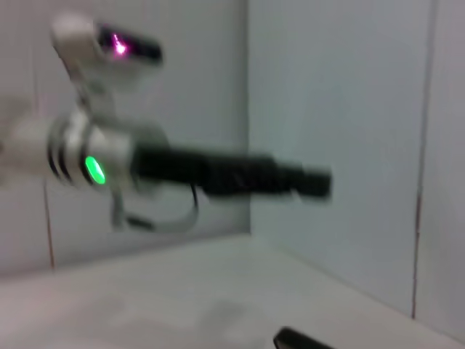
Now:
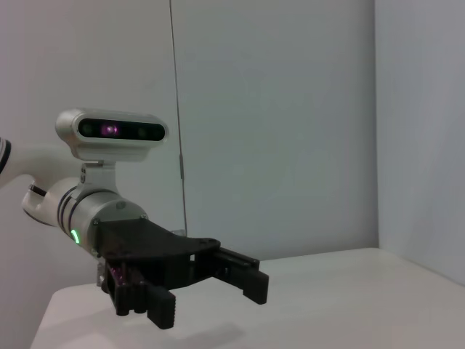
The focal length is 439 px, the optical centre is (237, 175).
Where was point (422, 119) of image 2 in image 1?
[289, 105]
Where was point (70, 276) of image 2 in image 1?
out of view
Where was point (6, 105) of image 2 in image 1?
out of view
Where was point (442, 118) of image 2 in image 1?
[305, 106]
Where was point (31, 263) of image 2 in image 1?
out of view
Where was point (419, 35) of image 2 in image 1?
[287, 22]
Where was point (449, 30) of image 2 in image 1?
[313, 20]
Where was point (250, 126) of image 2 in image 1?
[120, 104]
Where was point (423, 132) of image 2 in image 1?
[290, 118]
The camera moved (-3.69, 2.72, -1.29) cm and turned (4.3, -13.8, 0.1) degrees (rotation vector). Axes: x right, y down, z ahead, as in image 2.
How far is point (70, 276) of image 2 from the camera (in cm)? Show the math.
Same point in image 1: out of view, so can't triangulate
Estimated depth ≈ 77.4 cm
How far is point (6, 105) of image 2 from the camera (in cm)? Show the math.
Same point in image 1: out of view, so can't triangulate
Estimated depth ≈ 70.7 cm
